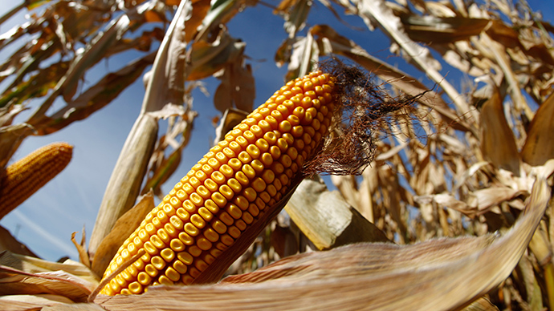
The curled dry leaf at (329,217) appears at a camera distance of 299 mm.
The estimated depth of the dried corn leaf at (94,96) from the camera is 497 mm.
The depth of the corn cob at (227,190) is 230 mm.
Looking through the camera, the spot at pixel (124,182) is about 326 mm away.
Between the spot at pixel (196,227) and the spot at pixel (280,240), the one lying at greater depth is the spot at pixel (280,240).
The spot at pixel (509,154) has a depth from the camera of 384 mm.
